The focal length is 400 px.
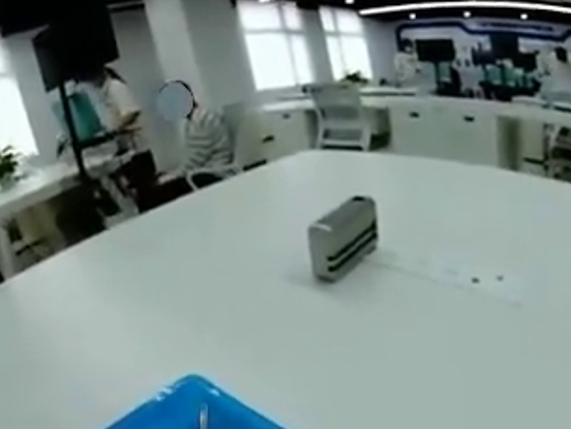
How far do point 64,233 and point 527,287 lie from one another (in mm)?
2742

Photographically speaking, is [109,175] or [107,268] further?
[109,175]

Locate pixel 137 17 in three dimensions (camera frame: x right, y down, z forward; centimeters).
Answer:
(-165.6, -256.1, 428.5)

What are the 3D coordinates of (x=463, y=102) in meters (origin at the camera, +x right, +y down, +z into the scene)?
(1.317, -0.878, 2.644)

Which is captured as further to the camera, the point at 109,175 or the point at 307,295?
the point at 109,175

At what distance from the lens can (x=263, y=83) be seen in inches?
210.96

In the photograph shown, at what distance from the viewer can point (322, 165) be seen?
1.004 meters

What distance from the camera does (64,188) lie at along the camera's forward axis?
188.0cm

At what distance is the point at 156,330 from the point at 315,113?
9.725ft

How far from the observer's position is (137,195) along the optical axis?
224.1 cm

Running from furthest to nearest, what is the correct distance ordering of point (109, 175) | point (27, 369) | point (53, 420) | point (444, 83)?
point (444, 83) → point (109, 175) → point (27, 369) → point (53, 420)

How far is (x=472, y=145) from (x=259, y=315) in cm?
232.7

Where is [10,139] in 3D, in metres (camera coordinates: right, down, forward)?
(-2.813, -0.970, 3.434)

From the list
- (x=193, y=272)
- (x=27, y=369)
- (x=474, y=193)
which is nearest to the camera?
(x=27, y=369)

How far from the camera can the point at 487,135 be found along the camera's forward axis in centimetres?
221.2

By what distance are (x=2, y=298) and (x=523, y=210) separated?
35.34 inches

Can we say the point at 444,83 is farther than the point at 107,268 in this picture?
Yes

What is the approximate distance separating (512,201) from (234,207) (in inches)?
20.94

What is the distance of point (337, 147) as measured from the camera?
3.035m

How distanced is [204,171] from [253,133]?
64.96 inches

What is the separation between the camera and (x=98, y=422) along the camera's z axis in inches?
10.29

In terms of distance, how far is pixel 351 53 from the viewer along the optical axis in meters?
6.586

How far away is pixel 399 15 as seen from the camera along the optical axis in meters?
6.232
